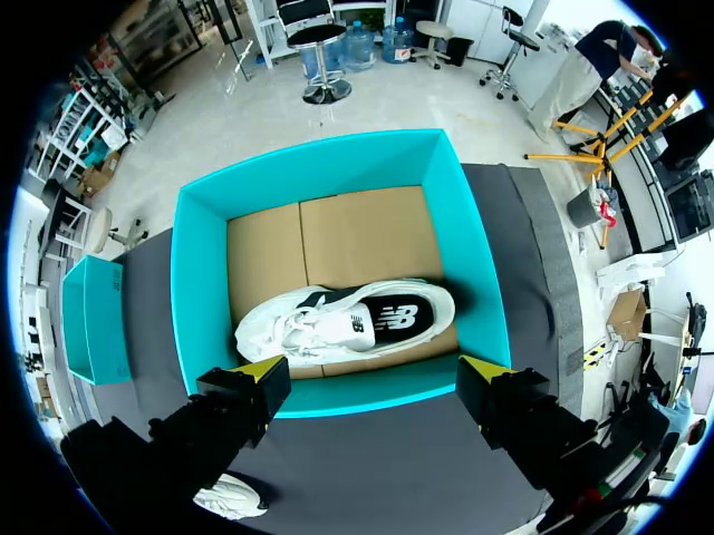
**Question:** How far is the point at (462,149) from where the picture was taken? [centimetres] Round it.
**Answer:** Around 130 centimetres.

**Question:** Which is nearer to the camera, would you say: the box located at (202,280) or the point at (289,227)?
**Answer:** The box located at (202,280).

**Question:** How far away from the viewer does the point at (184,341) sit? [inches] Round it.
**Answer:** Around 8 inches.

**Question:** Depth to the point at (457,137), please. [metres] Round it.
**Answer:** Around 1.32 metres.

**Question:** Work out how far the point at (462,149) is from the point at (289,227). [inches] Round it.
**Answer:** Around 55 inches.

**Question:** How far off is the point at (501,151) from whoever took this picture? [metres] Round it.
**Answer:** Around 1.32 metres.

